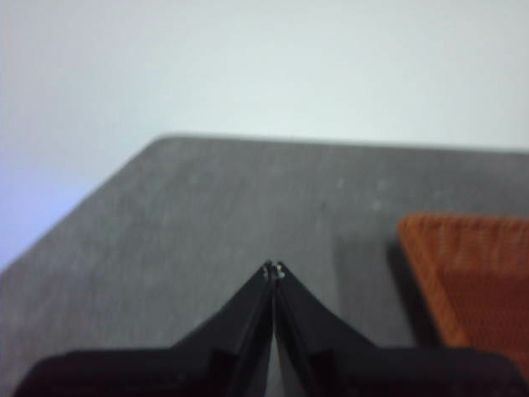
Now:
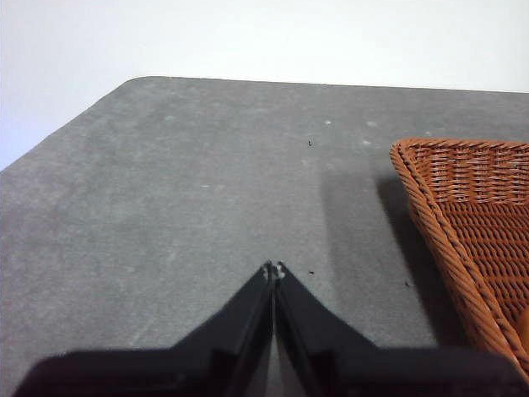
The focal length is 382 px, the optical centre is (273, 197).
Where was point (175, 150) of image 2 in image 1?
[199, 213]
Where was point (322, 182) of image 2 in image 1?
[334, 248]
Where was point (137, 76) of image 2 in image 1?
[163, 131]
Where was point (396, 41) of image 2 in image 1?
[405, 105]
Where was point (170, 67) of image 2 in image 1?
[194, 127]
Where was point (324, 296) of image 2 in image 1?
hidden
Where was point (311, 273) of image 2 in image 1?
hidden
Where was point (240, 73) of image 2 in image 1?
[259, 132]
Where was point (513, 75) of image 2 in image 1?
[518, 136]
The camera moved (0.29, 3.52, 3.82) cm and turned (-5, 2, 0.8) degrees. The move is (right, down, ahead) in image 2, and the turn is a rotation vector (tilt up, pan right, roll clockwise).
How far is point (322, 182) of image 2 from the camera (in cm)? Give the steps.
In image 1: (334, 248)
Lens distortion: small
With the camera's turn undone = (334, 248) rotated by (5, -2, -0.8) degrees = (320, 213)
Disparity in y = 213 - 182 = 31 px
Pixels from centre = 213 - 197 = 16 px
Depth = (focal length × move down - pixels from centre × move ahead) / disparity = (382 × 3.52 - 16 × 3.82) / 31 = (1344.64 - 61.12) / 31 = 1283.52 / 31 = 41.4 cm
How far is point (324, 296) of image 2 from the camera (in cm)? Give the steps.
In image 1: hidden, so can't triangulate
Depth by eye ≈ 28.0 cm
